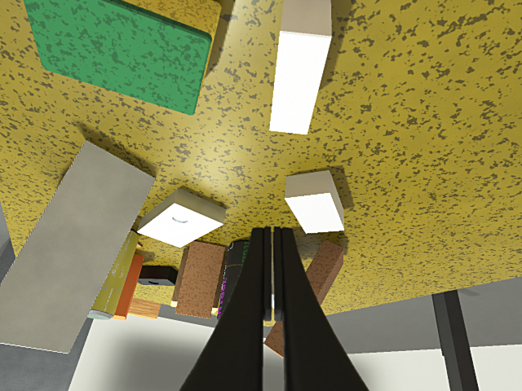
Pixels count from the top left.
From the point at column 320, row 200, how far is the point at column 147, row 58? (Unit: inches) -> 8.3
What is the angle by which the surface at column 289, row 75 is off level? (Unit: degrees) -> 0
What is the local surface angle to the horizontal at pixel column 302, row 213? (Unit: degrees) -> 0
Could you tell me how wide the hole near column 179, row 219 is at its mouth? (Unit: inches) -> 0.8
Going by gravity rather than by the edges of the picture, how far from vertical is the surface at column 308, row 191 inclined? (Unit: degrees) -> 1
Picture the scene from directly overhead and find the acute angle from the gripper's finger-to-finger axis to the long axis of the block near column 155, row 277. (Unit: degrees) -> 13
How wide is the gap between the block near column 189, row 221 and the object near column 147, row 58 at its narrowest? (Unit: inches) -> 6.7
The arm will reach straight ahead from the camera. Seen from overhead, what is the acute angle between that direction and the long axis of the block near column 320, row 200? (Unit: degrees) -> 25
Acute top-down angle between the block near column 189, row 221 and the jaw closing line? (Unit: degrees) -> 51
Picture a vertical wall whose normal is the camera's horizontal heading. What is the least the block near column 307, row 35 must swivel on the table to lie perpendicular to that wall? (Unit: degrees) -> 1
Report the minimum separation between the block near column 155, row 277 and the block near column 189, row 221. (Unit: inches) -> 6.8
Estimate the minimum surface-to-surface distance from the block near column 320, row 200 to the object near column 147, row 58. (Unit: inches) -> 5.6
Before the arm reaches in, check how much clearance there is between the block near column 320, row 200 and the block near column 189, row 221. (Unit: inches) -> 4.0
